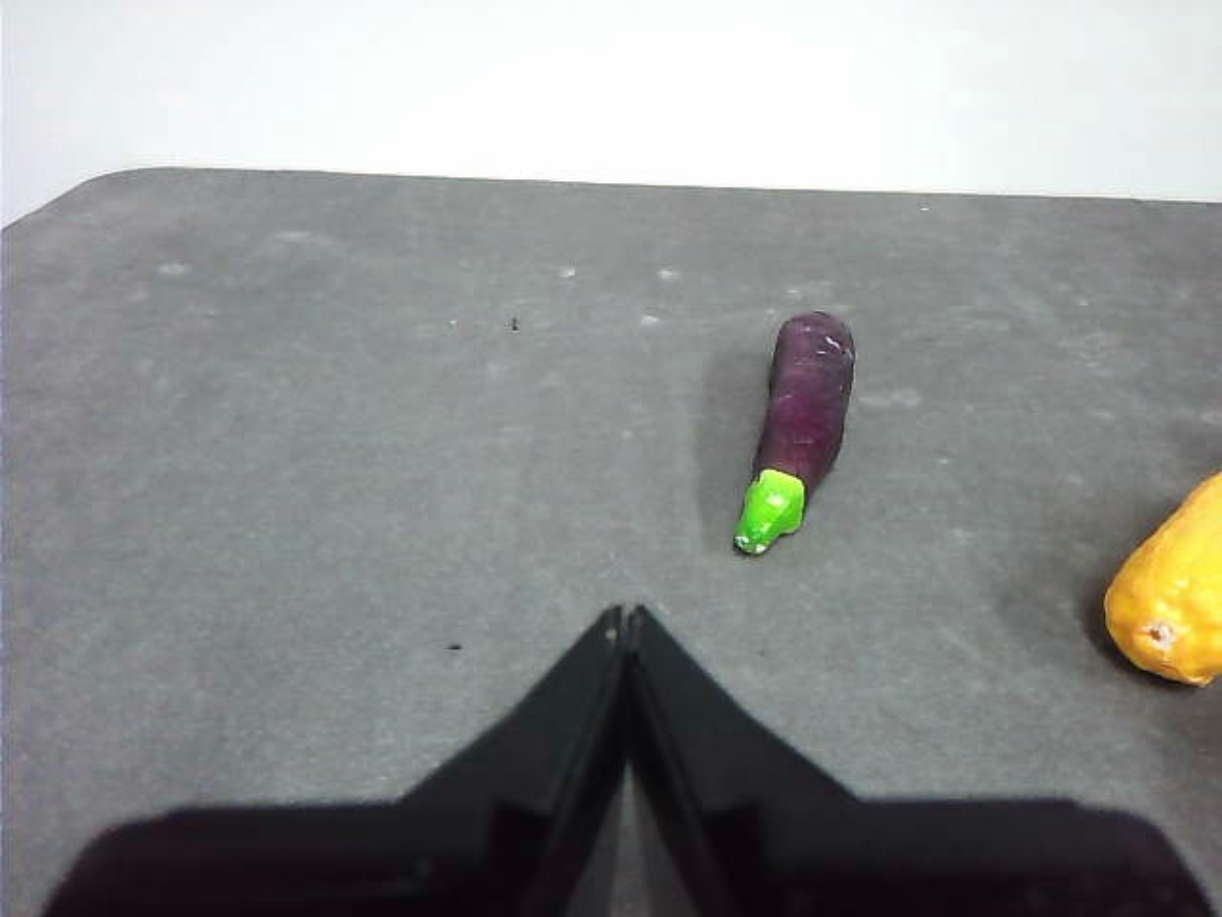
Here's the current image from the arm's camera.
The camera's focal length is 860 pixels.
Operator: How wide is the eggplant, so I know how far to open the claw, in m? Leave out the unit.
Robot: 0.033
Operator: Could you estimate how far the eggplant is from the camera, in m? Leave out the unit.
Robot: 0.348
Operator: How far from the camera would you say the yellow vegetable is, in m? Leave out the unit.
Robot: 0.268
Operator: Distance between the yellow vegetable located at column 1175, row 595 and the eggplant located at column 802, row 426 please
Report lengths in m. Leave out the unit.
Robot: 0.138
